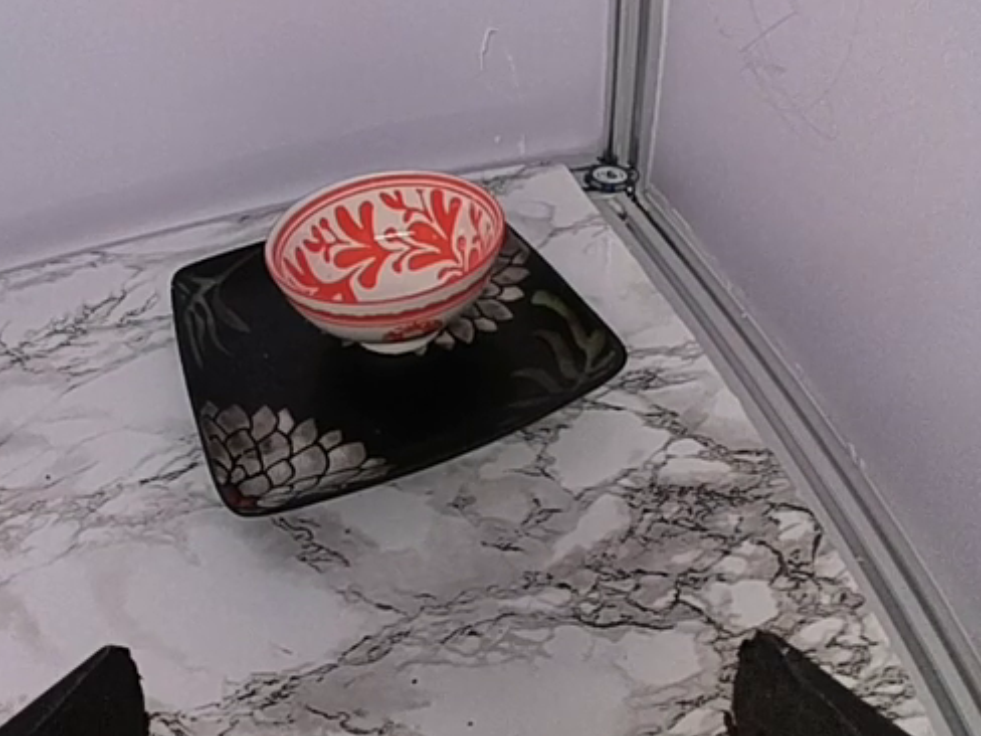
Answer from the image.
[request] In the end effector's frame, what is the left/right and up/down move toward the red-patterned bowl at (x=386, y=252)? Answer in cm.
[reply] left: 2.5 centimetres / down: 3.2 centimetres
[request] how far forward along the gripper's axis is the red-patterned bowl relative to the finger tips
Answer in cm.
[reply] 29.7 centimetres
